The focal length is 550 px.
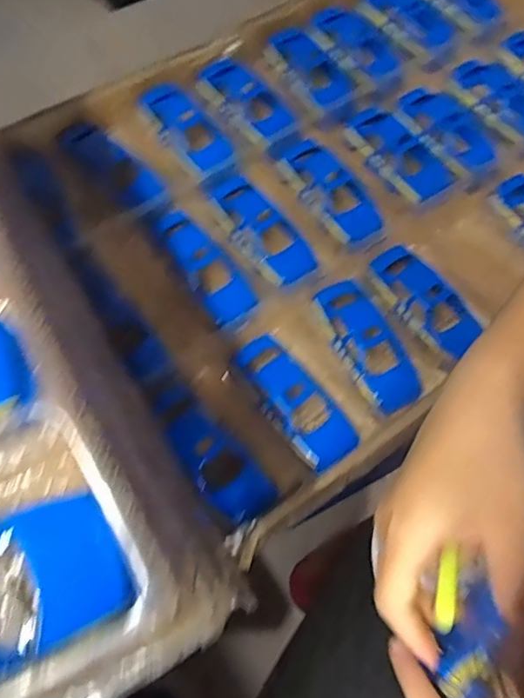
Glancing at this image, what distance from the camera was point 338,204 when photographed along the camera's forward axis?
56.0 cm

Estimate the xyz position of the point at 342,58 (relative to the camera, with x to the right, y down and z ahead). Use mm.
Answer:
(92, -323, 651)

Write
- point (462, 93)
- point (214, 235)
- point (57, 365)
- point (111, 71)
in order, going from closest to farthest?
1. point (57, 365)
2. point (214, 235)
3. point (462, 93)
4. point (111, 71)

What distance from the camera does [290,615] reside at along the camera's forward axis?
3.059 ft

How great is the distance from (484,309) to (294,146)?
25.2cm

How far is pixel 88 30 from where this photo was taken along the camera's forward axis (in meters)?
1.812

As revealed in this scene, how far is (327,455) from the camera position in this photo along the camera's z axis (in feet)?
1.466

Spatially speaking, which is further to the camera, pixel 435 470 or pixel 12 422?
pixel 435 470

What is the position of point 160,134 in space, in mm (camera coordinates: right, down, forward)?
(-101, -215, 594)

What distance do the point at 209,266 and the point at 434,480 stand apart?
347 millimetres

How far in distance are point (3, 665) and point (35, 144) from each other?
1.662 feet

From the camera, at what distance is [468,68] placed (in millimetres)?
641

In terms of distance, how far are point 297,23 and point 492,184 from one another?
0.293m

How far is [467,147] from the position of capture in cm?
59.2

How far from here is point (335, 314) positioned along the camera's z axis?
1.637 feet

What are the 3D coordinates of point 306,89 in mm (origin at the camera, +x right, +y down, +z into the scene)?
(50, -276, 623)

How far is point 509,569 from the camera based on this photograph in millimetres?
220

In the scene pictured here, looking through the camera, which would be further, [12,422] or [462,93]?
[462,93]

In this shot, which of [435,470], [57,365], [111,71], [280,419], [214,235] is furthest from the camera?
[111,71]

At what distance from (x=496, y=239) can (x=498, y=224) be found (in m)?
0.015

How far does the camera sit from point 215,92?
24.49 inches

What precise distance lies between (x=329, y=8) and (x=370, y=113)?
0.512 ft

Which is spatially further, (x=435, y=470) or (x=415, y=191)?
(x=415, y=191)
